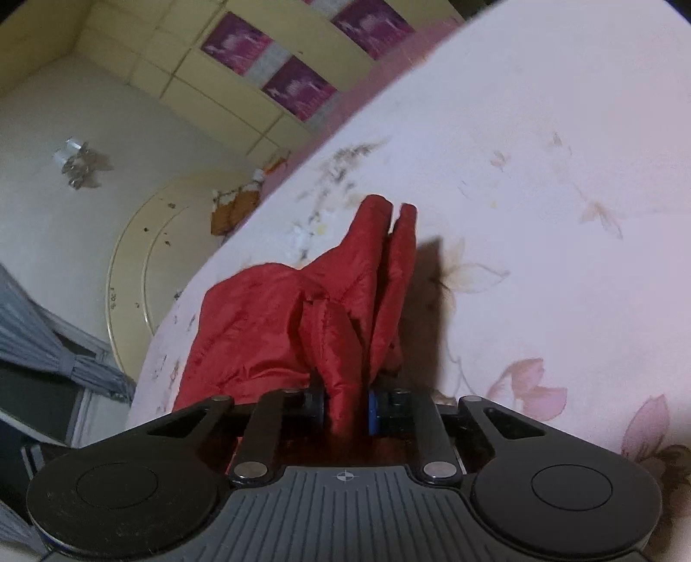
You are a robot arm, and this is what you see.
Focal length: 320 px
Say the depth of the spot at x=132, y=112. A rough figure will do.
~6 ft
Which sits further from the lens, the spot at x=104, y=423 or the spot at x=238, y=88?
The spot at x=238, y=88
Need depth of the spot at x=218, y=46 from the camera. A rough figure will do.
~6 ft
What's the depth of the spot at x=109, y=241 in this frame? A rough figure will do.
~5 ft
